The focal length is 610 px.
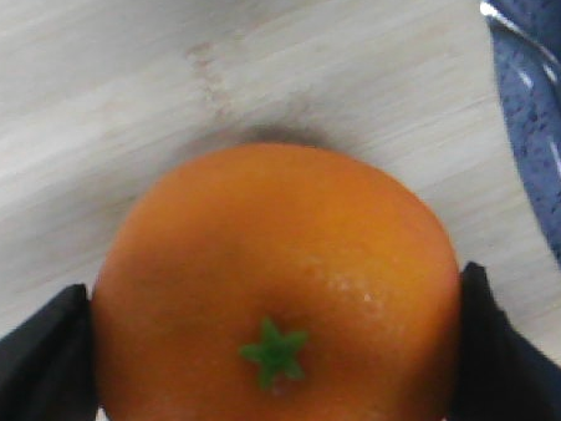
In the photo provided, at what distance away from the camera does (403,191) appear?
0.387 feet

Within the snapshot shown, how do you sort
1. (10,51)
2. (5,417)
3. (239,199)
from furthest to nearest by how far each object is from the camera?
(10,51) > (239,199) > (5,417)

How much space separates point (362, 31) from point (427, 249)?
0.226ft

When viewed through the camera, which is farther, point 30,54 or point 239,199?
point 30,54

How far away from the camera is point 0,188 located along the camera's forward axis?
5.97 inches

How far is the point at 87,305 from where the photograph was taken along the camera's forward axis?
113 mm

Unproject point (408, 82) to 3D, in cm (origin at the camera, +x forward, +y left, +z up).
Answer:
(15.5, -3.3, 3.2)

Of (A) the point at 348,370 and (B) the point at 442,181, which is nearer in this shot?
(A) the point at 348,370

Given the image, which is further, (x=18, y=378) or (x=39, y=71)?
(x=39, y=71)

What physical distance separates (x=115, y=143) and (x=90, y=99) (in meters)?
0.01

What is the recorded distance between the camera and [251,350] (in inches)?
3.74

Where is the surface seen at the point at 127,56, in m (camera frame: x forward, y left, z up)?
(0.151, 0.038, 0.038)

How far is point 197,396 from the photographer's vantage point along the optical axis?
0.313 ft

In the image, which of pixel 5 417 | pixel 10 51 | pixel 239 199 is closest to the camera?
pixel 5 417

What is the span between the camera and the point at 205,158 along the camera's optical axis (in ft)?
0.39

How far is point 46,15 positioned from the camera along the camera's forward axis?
149 mm

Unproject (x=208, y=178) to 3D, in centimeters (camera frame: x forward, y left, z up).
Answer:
(10.9, 1.3, 0.6)

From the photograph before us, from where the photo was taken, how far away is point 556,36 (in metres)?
0.17

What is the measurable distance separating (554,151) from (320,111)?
0.07 meters

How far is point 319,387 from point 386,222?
30 millimetres

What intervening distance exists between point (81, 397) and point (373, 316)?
5.2cm

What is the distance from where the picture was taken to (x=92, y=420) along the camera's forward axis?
0.377 ft
